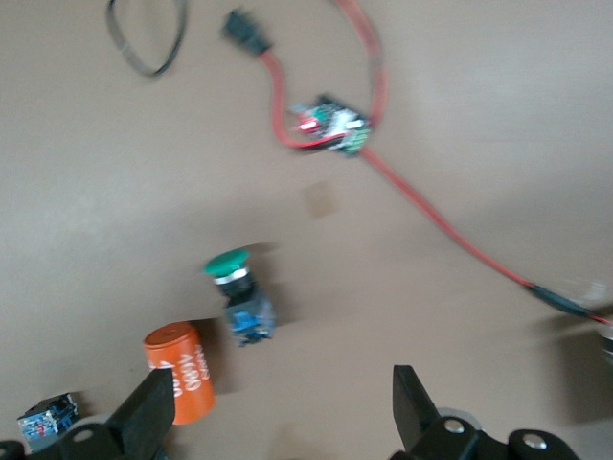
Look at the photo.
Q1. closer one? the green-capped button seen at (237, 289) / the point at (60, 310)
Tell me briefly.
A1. It looks like the green-capped button seen at (237, 289) is nearer.

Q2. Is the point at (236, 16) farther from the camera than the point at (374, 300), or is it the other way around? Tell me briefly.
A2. The point at (374, 300) sits farther back.

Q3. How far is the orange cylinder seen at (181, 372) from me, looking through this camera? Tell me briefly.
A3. About 321 millimeters.

